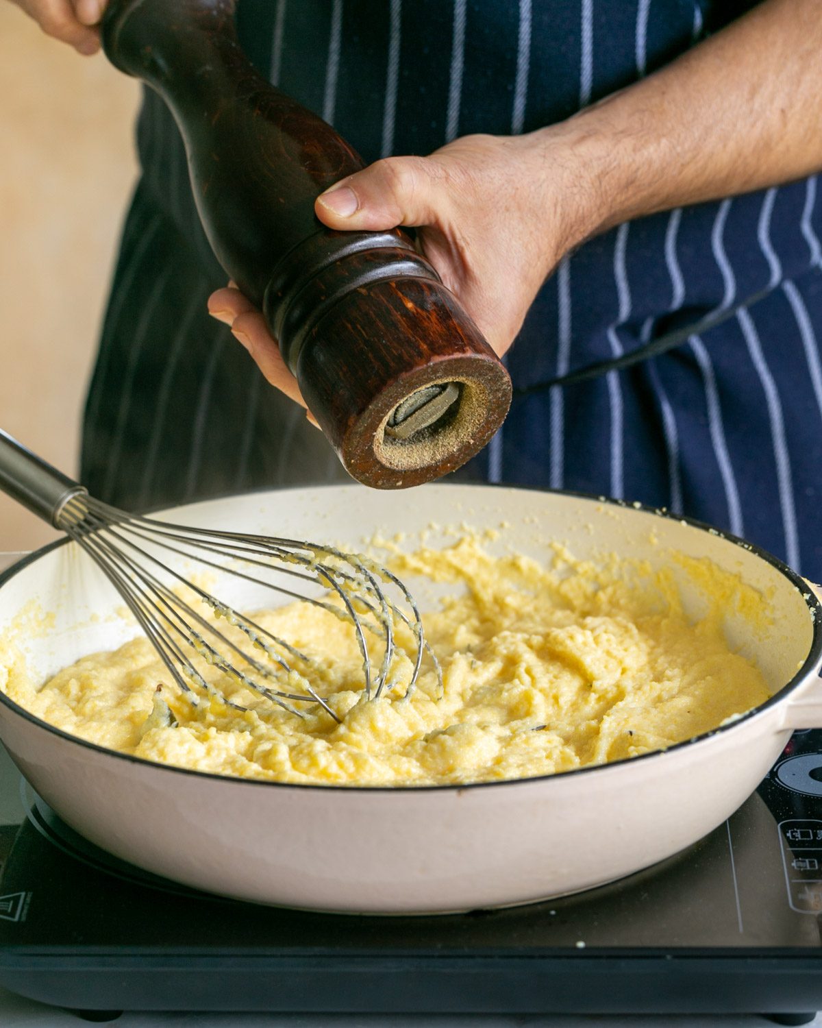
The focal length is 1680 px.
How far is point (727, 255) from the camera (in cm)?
69.3
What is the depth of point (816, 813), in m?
0.524
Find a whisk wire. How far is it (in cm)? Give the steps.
Position in the image: (252, 551)
Edge pixels: (57, 523), (437, 662)
Span in pixels = √((437 − 57)² + (662 − 523)²) = 405 px
Physical span ≈ 14.0 cm
Depth = focal length × physical span / span in pixels = 1680 × 14.0 / 405 = 58.1 cm
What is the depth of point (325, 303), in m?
0.494
